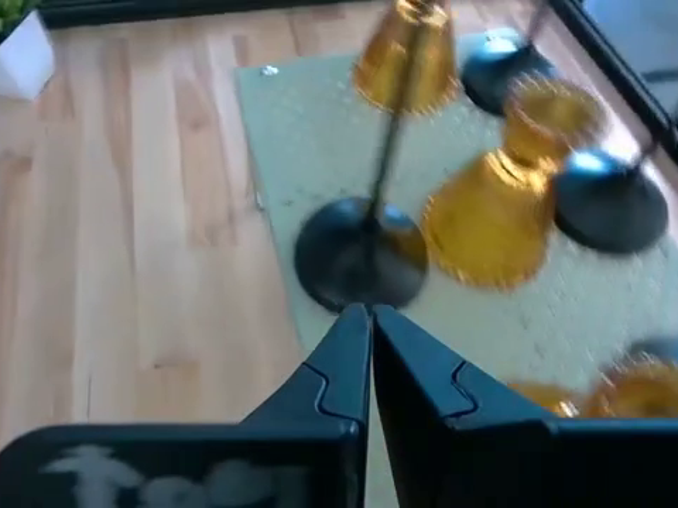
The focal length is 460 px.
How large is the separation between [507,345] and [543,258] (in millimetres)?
54

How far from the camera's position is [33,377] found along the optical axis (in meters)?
0.328

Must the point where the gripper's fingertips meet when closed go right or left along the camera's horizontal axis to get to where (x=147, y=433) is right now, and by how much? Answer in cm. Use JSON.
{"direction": "left", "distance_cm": 2.4}

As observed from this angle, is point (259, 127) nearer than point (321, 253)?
No

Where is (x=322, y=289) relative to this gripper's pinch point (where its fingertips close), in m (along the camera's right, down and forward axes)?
(-0.018, -0.001, 0.110)

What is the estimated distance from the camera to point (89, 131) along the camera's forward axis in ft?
1.468

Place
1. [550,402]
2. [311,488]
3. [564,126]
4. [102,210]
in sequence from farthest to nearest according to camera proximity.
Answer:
[102,210] > [550,402] > [564,126] > [311,488]

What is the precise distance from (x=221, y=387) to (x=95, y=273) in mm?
144

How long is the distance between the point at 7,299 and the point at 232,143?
233 millimetres

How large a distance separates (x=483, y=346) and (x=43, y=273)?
1.129ft

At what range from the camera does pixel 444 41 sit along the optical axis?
0.917 ft

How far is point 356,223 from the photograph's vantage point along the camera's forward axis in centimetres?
22.0

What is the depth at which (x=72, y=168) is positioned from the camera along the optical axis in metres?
0.424

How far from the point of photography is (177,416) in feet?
1.054

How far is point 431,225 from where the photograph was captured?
0.793 feet

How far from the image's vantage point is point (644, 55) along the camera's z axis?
6.429 ft

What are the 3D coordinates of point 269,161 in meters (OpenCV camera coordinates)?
(-0.041, -0.054, 0.268)

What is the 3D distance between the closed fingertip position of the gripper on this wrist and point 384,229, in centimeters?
11.6

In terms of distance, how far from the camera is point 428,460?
0.068 m

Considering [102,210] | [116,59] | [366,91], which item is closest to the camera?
[366,91]

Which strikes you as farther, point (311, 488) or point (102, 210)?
point (102, 210)

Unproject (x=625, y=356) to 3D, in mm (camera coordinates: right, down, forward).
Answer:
(138, 49, 221)

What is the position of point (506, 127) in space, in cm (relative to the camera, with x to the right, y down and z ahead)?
(6.7, -5.1, 18.5)

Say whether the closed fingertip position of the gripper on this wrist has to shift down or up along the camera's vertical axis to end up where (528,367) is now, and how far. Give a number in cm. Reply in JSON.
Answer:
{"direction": "down", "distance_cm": 3.5}

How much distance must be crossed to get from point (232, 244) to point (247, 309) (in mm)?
63

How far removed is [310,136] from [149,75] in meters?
0.309

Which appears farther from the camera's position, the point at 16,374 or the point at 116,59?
the point at 116,59
